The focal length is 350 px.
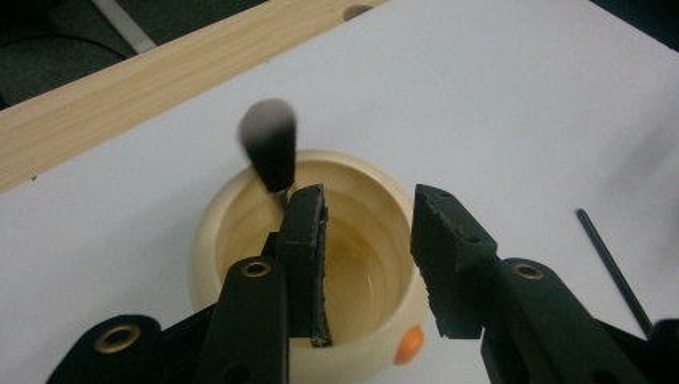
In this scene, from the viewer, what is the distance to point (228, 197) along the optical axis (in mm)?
144

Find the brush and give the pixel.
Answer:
[271, 144]

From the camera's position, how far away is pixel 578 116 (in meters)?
0.335

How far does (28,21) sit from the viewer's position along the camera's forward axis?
1178 millimetres

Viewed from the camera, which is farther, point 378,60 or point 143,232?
point 378,60

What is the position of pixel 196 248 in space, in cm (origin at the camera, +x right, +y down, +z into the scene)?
(-5.6, 2.2, 13.4)

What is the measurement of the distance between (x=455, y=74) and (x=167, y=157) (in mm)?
272

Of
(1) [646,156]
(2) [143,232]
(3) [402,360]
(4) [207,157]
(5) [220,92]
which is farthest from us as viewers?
(1) [646,156]

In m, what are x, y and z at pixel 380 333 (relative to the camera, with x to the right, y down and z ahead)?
(0.014, 0.050, 0.123)

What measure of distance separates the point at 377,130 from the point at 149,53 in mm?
232

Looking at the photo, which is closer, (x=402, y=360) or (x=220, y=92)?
(x=402, y=360)

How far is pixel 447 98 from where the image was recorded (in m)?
0.324

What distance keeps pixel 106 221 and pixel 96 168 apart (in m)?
0.044

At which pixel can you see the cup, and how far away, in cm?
(216, 232), 13.5 cm

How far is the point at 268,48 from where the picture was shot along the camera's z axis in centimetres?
35.5

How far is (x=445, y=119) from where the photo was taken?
0.312 m

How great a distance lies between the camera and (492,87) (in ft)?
1.112

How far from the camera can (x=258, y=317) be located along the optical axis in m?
0.058

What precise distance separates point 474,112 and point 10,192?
14.32 inches
